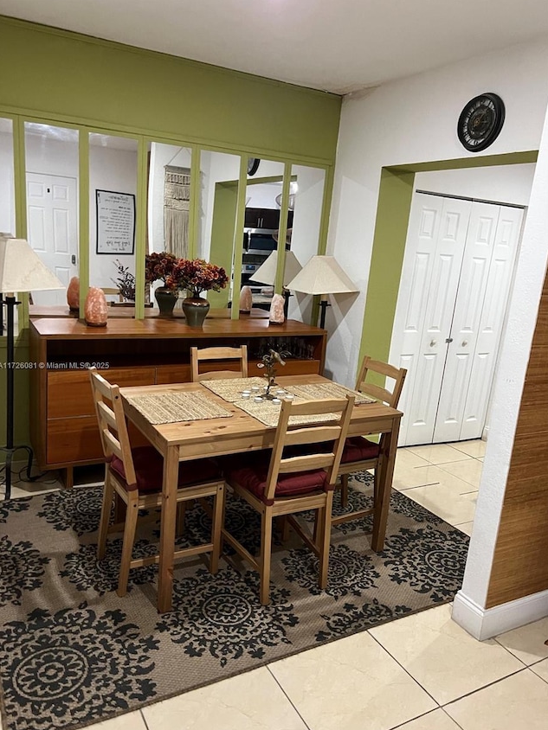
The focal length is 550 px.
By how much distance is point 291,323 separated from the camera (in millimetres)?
4356

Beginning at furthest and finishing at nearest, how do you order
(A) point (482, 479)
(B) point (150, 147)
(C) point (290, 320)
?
(C) point (290, 320), (B) point (150, 147), (A) point (482, 479)

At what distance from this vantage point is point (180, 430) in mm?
2353

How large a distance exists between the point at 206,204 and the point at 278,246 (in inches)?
26.4

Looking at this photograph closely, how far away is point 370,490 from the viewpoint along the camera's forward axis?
3.74m

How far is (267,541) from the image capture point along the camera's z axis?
2.48 metres

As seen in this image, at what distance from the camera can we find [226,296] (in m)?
4.22

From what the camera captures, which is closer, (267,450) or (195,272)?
(267,450)

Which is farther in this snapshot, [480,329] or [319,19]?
[480,329]

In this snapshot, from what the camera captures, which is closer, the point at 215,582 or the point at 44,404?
the point at 215,582

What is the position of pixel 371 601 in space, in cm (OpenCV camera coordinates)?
(47, 113, 260)

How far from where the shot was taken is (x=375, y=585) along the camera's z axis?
107 inches

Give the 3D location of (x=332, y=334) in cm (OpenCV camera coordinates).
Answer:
(48, -25, 449)

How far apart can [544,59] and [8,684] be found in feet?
12.2

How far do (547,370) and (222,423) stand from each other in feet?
4.60

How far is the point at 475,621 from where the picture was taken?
2.41m

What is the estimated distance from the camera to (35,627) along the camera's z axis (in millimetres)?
2254

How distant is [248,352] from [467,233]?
200cm

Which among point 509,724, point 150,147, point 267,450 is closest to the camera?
point 509,724

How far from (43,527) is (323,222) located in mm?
3003

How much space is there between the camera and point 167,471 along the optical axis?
2282 mm

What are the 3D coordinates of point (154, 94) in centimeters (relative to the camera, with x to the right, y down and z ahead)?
(-78, -178, 360)

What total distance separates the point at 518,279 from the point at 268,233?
241cm
